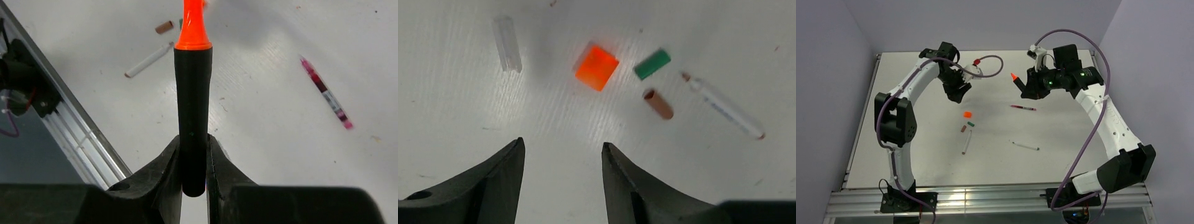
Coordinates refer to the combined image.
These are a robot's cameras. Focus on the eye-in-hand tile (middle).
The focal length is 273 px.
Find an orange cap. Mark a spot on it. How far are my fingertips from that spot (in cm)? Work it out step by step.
Where the fingertips would meet: at (563, 147), depth ≈ 14.9 cm
Orange cap: at (597, 66), depth ≈ 23.2 cm
Forward = object depth - fingertip depth = 23.2 - 14.9 = 8.3 cm
Right of the fingertips ≈ 2.5 cm
Down from the fingertips ≈ -5.9 cm
Distance = sqrt(forward^2 + right^2 + down^2) = sqrt(8.3^2 + 2.5^2 + (-5.9)^2) = 10.5 cm
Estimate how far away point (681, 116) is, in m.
0.263
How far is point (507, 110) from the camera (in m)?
0.249
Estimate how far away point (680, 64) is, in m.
0.241
